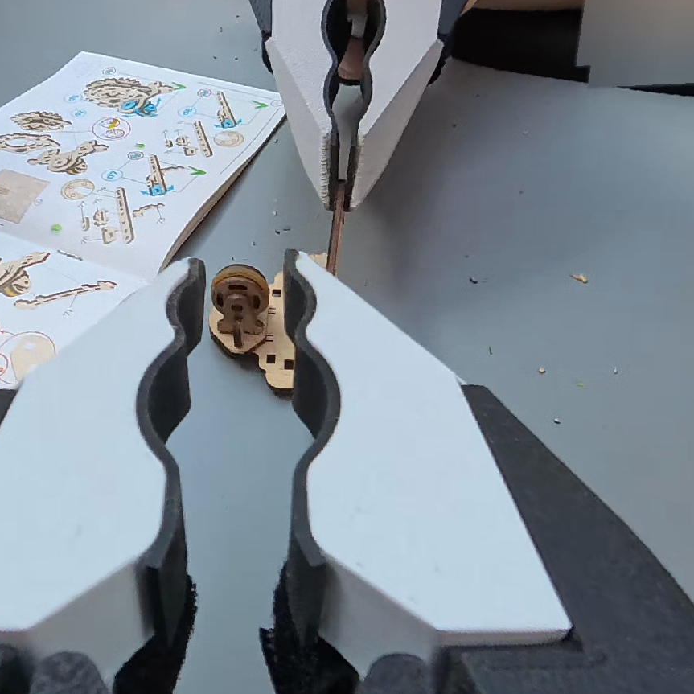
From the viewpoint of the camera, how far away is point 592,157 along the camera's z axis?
33.0cm

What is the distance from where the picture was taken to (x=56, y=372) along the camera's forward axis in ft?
0.30

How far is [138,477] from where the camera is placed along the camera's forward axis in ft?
0.26

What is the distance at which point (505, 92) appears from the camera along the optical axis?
36.4 cm

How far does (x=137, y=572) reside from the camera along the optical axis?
6.8 cm

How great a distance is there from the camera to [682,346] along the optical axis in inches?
10.21
